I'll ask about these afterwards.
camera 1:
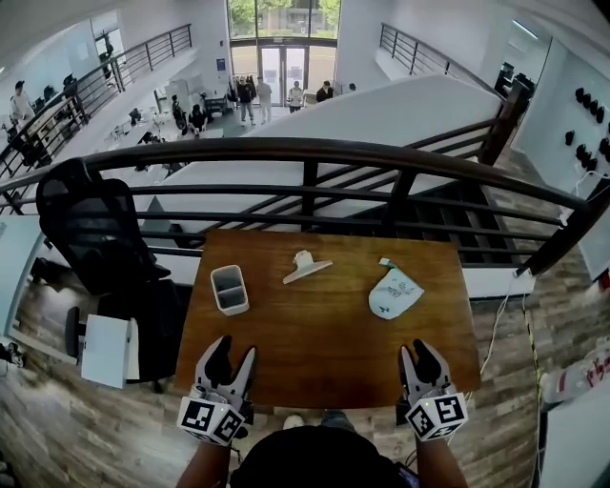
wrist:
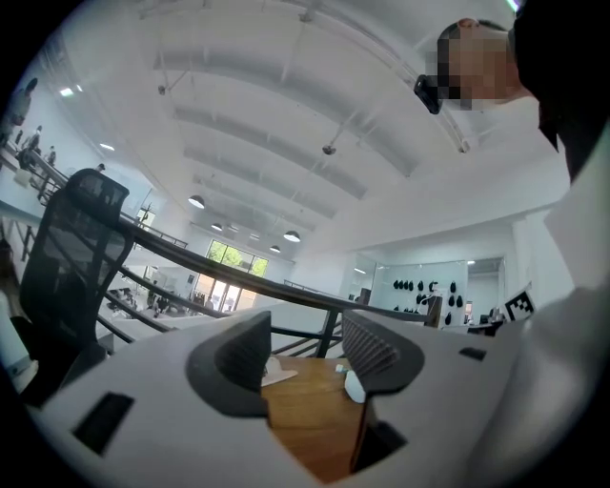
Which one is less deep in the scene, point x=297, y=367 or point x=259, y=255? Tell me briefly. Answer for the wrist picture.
Point x=297, y=367, it seems.
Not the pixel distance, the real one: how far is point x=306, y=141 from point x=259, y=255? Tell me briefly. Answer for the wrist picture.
Roughly 4.85 meters.
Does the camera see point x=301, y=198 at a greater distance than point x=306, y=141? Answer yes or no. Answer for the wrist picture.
yes
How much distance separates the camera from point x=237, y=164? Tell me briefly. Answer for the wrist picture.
About 3.88 meters.
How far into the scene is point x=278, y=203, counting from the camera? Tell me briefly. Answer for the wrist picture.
About 5.17 meters.
